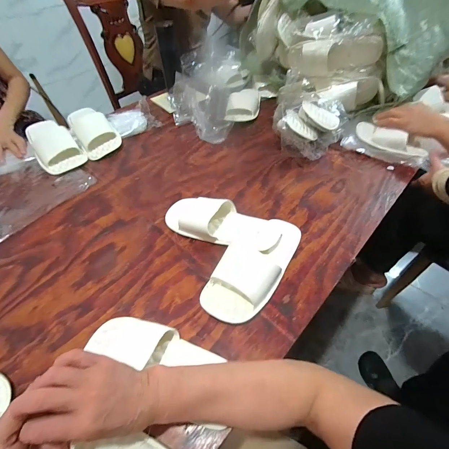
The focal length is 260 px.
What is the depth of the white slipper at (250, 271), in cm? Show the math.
Edge pixels: (281, 220), (221, 320)
Actual size across the view ≈ 20.3 cm
Size in pixels = √((281 - 221)² + (320 - 220)²) = 117 px
Depth = focal length · actual size / size in pixels = 260 · 20.3 / 117 = 45.1 cm
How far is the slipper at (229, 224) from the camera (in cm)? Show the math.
Edge pixels: (167, 211), (280, 233)
Actual size across the view ≈ 23.0 cm
Size in pixels = √((280 - 167)² + (233 - 211)²) = 115 px
Depth = focal length · actual size / size in pixels = 260 · 23.0 / 115 = 52.0 cm
